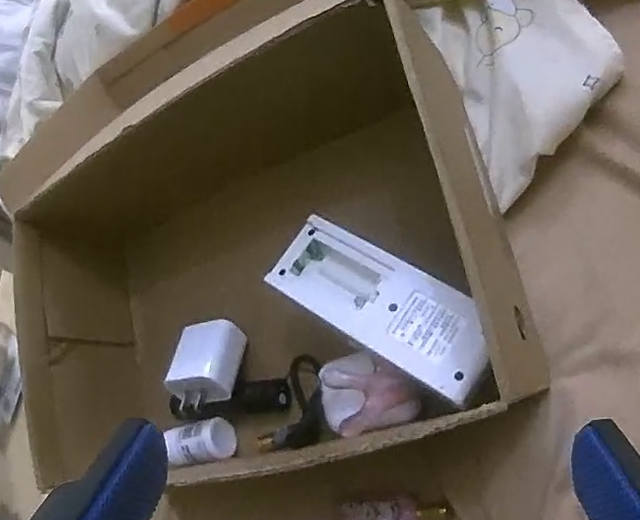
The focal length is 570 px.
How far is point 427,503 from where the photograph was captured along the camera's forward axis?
258mm

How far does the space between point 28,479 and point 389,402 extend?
1535 mm

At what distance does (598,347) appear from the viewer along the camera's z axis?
9.45 inches

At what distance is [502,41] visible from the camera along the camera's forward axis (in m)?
0.304

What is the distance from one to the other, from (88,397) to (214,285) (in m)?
0.117

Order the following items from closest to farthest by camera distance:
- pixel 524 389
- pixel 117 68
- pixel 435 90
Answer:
pixel 524 389 < pixel 435 90 < pixel 117 68

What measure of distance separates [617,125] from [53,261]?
14.49 inches

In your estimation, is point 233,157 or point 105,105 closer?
point 233,157

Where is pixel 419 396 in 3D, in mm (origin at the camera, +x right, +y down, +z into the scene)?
(48, 66, 268)

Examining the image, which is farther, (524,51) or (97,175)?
(97,175)

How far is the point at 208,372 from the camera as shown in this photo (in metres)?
0.318

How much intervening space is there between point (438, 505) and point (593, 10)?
0.305 m

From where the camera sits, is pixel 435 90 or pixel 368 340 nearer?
pixel 435 90

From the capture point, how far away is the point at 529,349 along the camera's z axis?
22.7 centimetres

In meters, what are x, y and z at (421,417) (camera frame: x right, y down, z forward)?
(0.049, 0.077, 0.268)

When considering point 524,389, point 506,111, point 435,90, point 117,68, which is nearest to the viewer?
point 524,389

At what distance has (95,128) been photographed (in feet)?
1.484

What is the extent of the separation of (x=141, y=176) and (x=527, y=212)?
23.1 cm

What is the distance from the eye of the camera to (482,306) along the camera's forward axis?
0.608 ft

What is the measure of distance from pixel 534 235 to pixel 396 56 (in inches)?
4.67

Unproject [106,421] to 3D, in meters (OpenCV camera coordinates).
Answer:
(-0.149, 0.109, 0.362)

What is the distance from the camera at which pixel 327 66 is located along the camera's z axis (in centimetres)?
27.8

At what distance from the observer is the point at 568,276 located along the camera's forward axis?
0.264 metres
